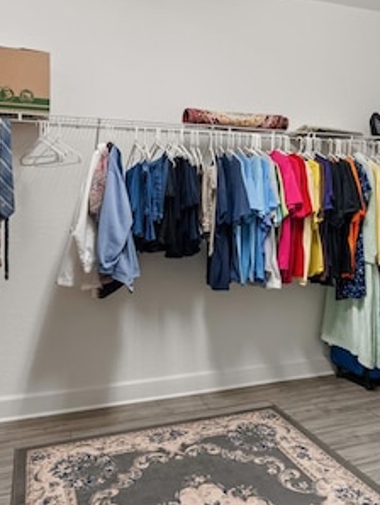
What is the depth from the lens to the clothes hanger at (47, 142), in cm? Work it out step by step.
Opposite edges: (21, 157), (81, 157)
Physical size across the line of sight ≈ 37.3 cm
Size in the image = 81 - 21 = 60 px
Focal length ≈ 460 px
Distance from the camera = focal length × physical size / size in the image = 460 × 37.3 / 60 = 286.0 cm
